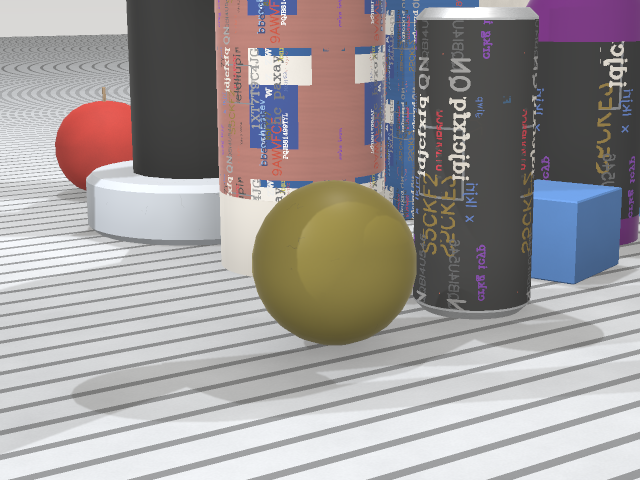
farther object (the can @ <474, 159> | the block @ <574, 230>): the block
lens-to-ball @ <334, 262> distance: 42.5cm
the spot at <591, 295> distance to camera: 53.6cm
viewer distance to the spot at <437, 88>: 48.0cm
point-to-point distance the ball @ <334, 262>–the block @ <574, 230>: 17.2cm
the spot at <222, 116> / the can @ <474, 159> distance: 15.5cm
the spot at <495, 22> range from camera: 46.7cm
